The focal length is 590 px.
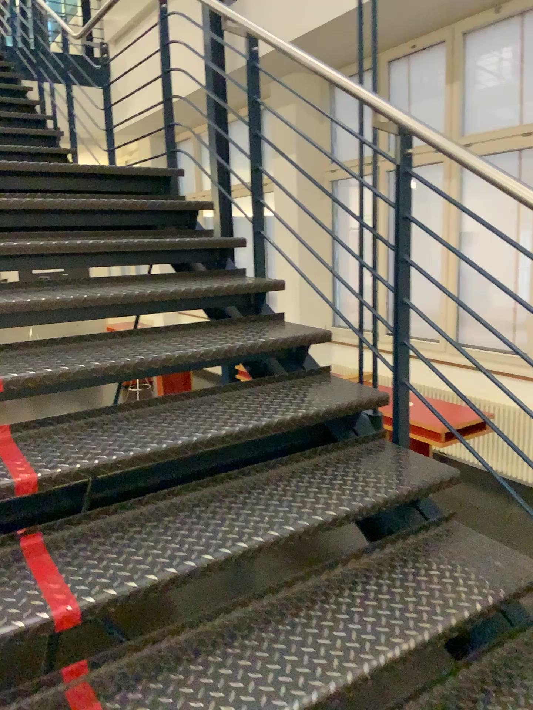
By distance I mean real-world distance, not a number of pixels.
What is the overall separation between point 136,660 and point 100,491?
521 mm

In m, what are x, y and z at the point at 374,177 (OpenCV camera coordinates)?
(0.37, -0.58, 2.01)

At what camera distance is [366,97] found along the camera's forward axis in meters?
1.74

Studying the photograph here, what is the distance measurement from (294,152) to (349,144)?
1.00ft

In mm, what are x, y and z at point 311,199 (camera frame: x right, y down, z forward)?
(174, -563, 2250)

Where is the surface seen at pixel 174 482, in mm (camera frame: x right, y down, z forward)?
(-260, 391, 1700)

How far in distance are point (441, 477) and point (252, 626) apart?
0.74 meters

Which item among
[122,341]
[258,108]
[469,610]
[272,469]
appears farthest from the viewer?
[258,108]

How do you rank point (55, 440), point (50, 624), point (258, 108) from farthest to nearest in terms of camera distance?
point (258, 108), point (55, 440), point (50, 624)

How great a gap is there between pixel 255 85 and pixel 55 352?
1.45 meters

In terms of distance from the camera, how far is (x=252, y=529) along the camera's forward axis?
4.58 ft

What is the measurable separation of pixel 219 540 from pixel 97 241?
1.37m

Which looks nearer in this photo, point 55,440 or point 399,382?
point 55,440

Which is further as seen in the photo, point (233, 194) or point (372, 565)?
point (233, 194)

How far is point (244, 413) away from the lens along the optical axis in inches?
67.9

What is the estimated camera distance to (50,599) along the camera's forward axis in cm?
114

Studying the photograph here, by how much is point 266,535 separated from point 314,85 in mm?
1613

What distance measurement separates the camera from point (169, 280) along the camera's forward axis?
219 centimetres

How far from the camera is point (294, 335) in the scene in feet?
6.91

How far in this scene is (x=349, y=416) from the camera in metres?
2.02

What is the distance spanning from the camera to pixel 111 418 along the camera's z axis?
1646 millimetres

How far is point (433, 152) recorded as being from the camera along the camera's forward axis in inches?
69.8

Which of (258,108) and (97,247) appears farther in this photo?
(258,108)
